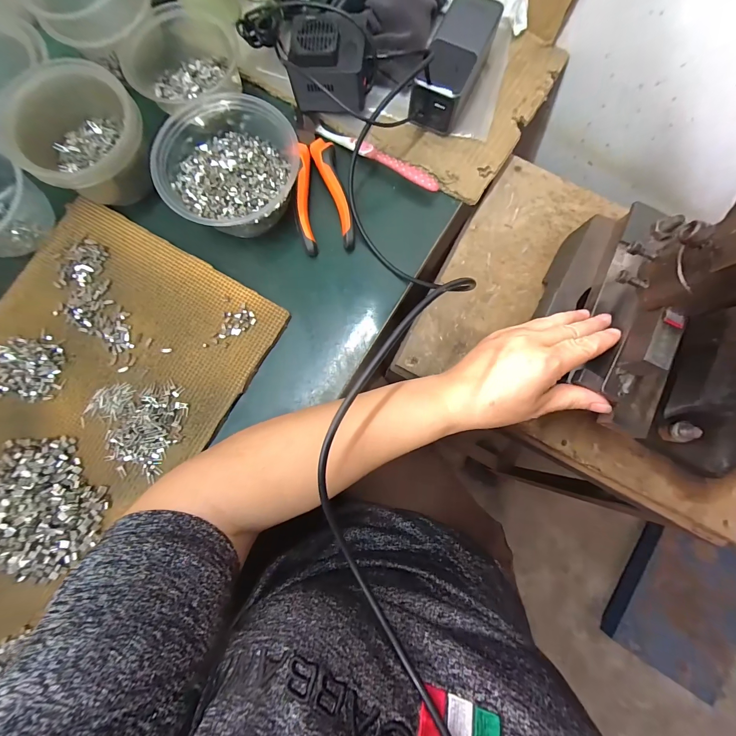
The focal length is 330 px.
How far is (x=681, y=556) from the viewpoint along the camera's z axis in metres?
0.91

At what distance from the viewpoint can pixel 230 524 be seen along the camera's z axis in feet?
0.74

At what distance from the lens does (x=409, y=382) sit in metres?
0.28

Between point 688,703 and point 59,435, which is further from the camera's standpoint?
point 688,703

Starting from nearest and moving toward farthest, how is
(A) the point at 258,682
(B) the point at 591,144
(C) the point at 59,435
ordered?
(A) the point at 258,682 < (C) the point at 59,435 < (B) the point at 591,144

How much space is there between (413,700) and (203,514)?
6.43 inches

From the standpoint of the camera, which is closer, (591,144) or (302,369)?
(302,369)

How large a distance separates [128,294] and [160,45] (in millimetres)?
276

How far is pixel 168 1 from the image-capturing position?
13.96 inches

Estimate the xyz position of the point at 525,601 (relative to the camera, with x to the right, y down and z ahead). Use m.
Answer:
(0.472, 0.697, 0.988)

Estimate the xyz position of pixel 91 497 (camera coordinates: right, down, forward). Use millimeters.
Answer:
(-261, 122, 312)

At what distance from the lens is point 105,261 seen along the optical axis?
1.130ft

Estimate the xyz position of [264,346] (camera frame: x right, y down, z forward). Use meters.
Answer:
(-0.105, -0.022, 0.337)

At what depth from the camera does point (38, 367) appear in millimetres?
321

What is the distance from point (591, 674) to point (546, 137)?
138.2cm

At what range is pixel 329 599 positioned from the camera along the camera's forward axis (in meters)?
0.22

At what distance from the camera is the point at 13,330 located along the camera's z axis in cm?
33.9

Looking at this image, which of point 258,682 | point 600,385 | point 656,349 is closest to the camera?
point 258,682

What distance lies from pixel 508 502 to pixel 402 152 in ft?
3.31

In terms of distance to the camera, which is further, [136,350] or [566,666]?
[566,666]

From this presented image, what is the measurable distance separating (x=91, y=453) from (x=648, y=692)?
1.51 meters

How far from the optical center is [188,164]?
0.33 metres

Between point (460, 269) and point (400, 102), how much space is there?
0.668 ft
